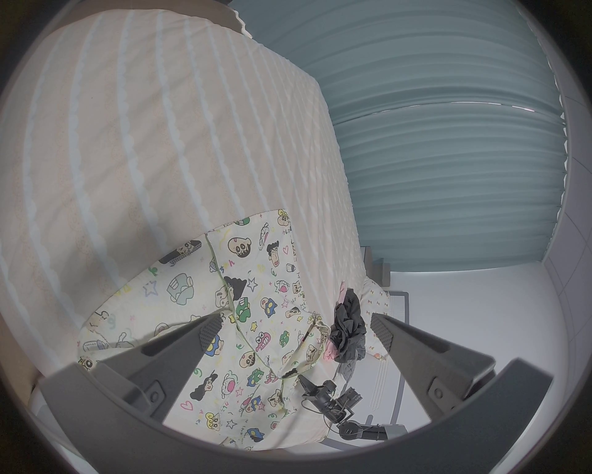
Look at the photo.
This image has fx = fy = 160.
What distance is the point at column 287, row 362 from the camera at? Reply in plain English.
The estimated depth of the point at column 287, row 362 from the camera is 36.9 cm.

i need the depth for the point at column 427, row 273
Reply in plain English.
From where the picture was taken, the point at column 427, row 273 is about 149.6 cm away.

Which one is closer up, the point at column 338, row 151 or the point at column 389, row 291? Reply in plain English.
Between the point at column 338, row 151 and the point at column 389, row 291, the one more in the foreground is the point at column 338, row 151.

i need the depth for the point at column 426, row 294
Reply in plain English.
In camera coordinates, the point at column 426, row 294 has a depth of 131.3 cm.

